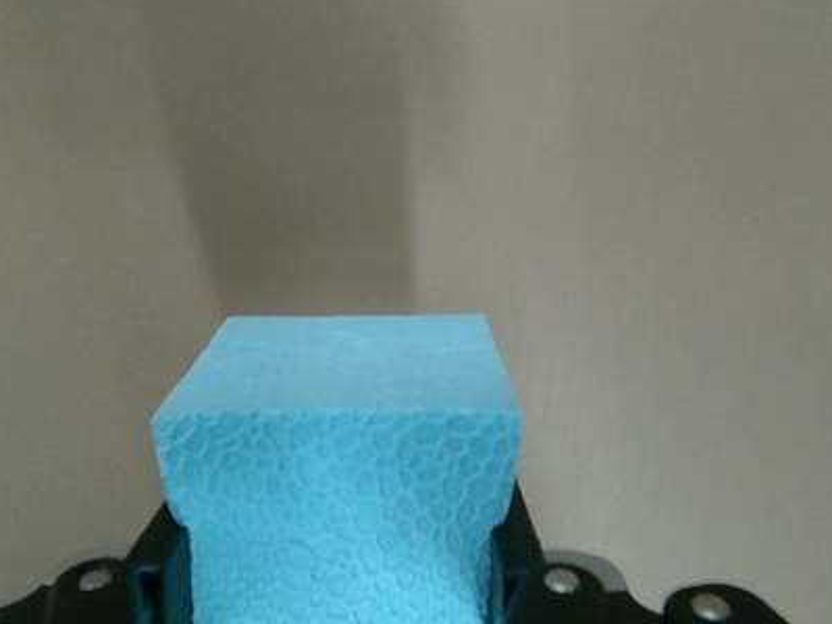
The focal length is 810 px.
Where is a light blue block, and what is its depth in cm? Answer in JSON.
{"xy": [340, 452], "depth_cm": 13.1}
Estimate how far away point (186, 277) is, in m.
0.264
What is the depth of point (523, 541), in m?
0.130
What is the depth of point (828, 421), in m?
0.269
